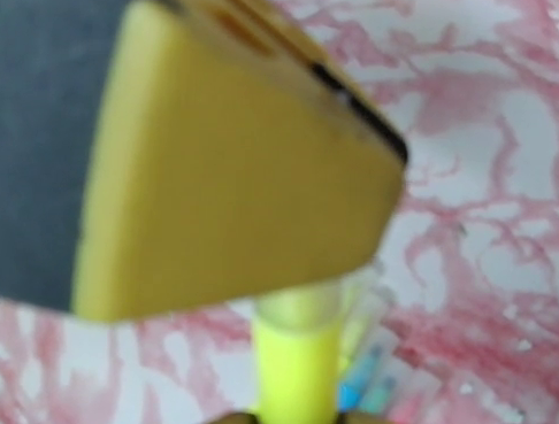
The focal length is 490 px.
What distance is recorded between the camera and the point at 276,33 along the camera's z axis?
0.07 m

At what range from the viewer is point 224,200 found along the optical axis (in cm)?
4.4

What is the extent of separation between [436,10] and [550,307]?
231 millimetres

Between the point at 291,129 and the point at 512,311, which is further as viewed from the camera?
the point at 512,311

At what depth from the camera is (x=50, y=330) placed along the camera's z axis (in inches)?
12.96

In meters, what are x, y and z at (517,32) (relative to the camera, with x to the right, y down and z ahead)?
(0.167, -0.127, 0.291)

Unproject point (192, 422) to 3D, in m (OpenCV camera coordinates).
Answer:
(-0.052, 0.123, 0.259)

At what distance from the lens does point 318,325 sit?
0.07 m

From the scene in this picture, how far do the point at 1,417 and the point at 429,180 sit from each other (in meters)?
0.37

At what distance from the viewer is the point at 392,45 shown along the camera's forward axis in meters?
0.33

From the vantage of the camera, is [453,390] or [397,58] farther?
[397,58]

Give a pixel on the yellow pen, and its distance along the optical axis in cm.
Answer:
(297,375), 7.6 cm

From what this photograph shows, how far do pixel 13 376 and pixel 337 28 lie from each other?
381 millimetres

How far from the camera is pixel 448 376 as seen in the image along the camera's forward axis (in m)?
0.22

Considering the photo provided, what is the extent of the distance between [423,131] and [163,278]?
0.27m

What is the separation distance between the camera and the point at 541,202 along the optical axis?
0.24 metres

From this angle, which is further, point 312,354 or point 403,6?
point 403,6

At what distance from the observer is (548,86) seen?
10.46 inches
